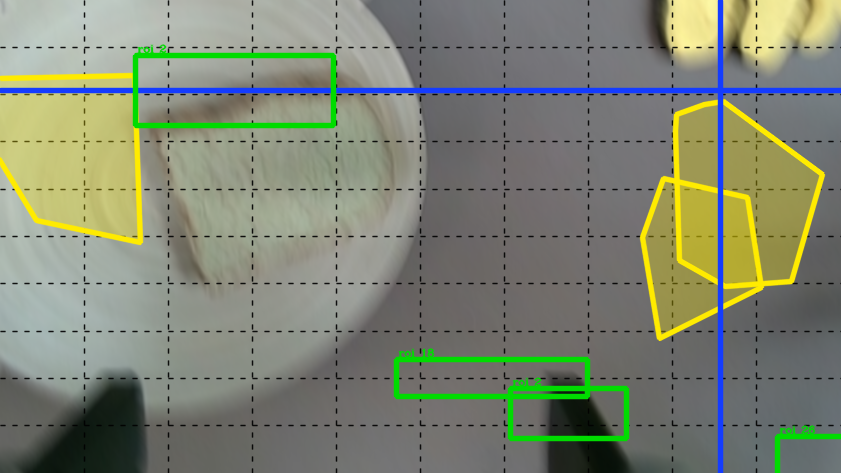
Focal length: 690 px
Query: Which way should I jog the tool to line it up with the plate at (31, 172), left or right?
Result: Left
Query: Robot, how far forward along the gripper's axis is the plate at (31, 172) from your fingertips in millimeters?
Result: About 228 millimeters
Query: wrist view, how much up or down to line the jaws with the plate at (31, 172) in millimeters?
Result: Up: 35 millimeters
